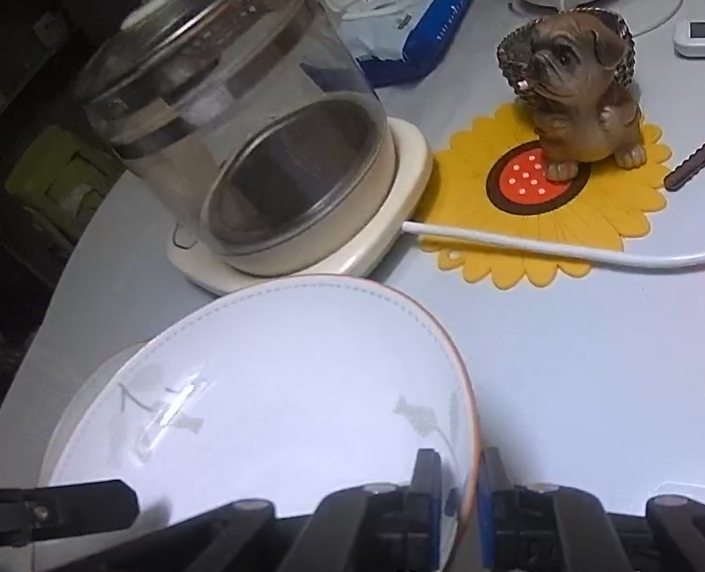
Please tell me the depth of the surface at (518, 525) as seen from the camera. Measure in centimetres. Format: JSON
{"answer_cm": 9.3}
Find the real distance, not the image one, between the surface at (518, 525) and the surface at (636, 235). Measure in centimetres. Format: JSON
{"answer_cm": 26.7}
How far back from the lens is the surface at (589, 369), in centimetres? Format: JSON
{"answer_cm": 28.4}
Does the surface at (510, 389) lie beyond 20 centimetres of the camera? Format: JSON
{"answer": true}
